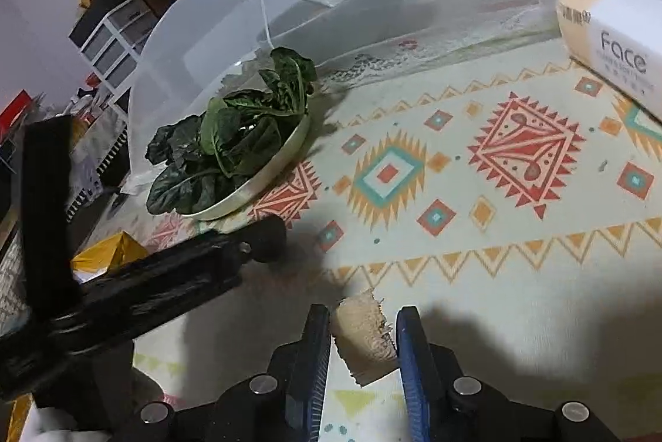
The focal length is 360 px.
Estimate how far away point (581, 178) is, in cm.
16.4
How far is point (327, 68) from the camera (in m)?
0.340
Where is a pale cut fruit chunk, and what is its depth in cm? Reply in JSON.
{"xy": [362, 337], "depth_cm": 11.3}
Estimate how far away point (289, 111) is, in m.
0.290
